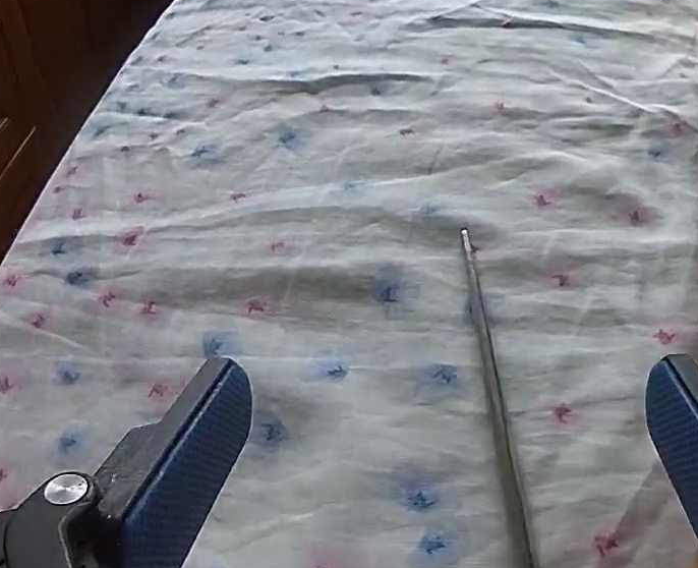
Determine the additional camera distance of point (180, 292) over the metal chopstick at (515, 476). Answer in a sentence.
Point (180, 292) is farther from the camera than the metal chopstick at (515, 476) by 52 mm.
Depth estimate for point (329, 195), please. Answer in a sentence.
From the look of it, point (329, 195) is 252 mm from the camera.
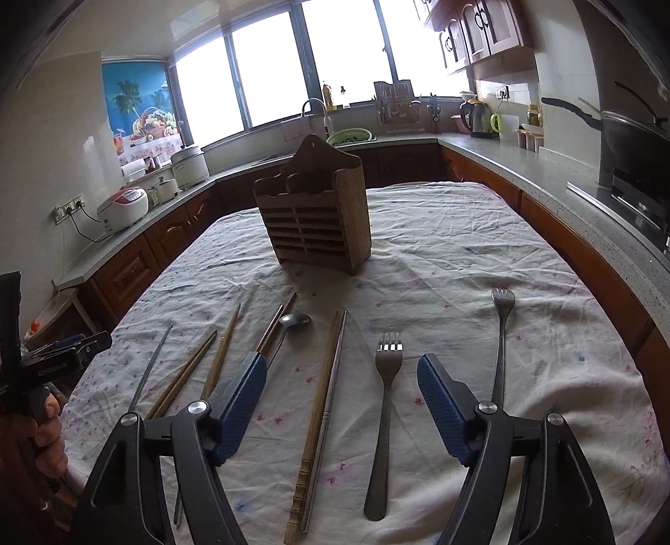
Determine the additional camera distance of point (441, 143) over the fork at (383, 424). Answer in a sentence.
Point (441, 143) is farther from the camera than the fork at (383, 424) by 945 mm.
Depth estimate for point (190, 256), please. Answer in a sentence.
From the look of it, point (190, 256) is 536 mm from the camera.
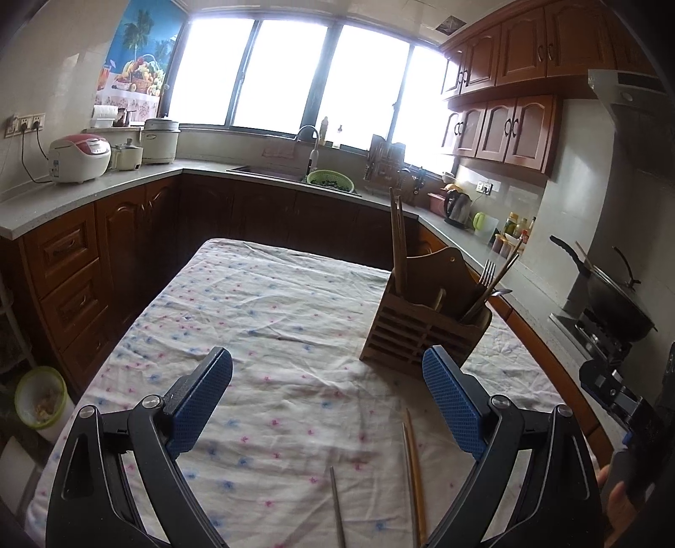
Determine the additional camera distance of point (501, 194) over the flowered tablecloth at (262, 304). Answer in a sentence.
Point (501, 194) is farther from the camera than the flowered tablecloth at (262, 304) by 956 mm.
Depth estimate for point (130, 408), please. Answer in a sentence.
From the look of it, point (130, 408) is 192 mm from the camera.
